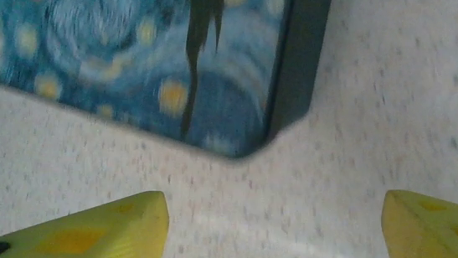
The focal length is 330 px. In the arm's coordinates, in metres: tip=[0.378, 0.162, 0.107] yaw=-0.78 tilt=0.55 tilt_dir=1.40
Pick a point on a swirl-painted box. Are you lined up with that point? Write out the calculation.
Swirl-painted box: at (164, 6)
Spot straight below the gripper: (329, 145)
Offset right in the image ≈ -0.048 m
Offset up in the image ≈ 0.065 m
Image right, in the arm's axes = (cos(yaw), sin(yaw)) = (cos(-0.78), sin(-0.78)) = (0.711, -0.703)
Image up, in the arm's axes = (-sin(yaw), cos(yaw)) = (0.703, 0.711)
Move = offset right × image right + offset up × image up = -0.048 × (0.711, -0.703) + 0.065 × (0.703, 0.711) = (0.012, 0.080) m
Goal = tip + move = (0.378, 0.162) + (0.012, 0.080) = (0.390, 0.242) m
Distance to move = √(0.012² + 0.080²) = 0.081 m
Lined up (within 0.02 m)? 0.081 ≥ 0.02, so no
